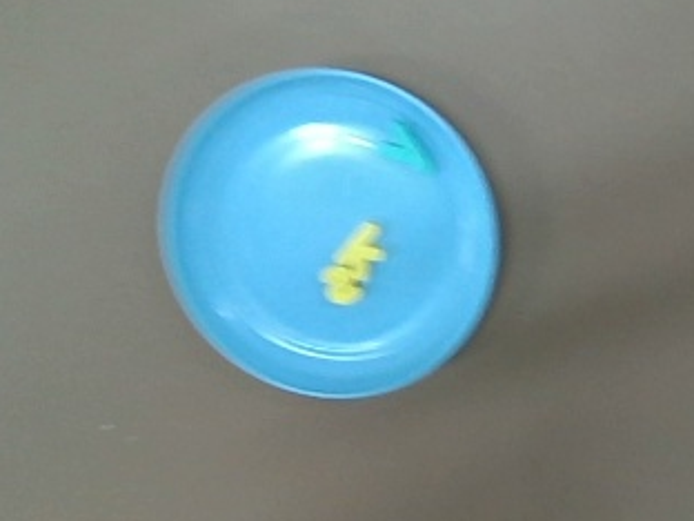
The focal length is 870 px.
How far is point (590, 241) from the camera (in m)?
0.522
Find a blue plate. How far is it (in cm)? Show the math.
Pixel: (328, 223)
Edge pixels: (161, 233), (497, 233)
Size in pixels = 497 - 161 = 336 px
Actual size ≈ 19.9 cm
Depth = focal length * actual size / size in pixels = 870 * 19.9 / 336 = 51.5 cm
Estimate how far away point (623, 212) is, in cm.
51.6
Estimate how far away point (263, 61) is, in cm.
50.5
